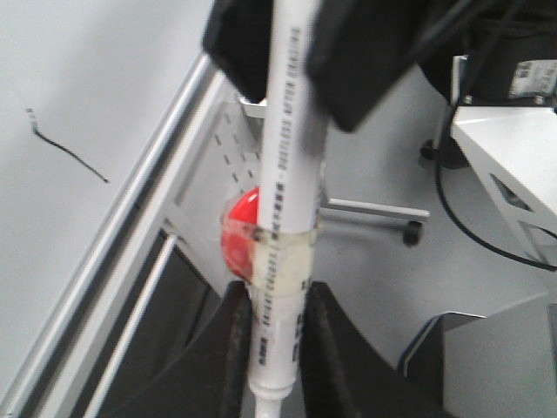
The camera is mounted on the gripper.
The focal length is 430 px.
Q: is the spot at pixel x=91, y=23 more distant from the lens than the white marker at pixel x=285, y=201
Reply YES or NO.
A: YES
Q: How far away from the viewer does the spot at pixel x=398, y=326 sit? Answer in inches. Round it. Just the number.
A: 44
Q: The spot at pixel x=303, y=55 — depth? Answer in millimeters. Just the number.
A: 73
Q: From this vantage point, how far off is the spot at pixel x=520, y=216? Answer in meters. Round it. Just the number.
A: 0.48
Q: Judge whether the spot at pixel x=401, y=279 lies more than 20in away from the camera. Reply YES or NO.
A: YES
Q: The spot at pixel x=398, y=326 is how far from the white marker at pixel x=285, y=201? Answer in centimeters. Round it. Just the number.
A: 112
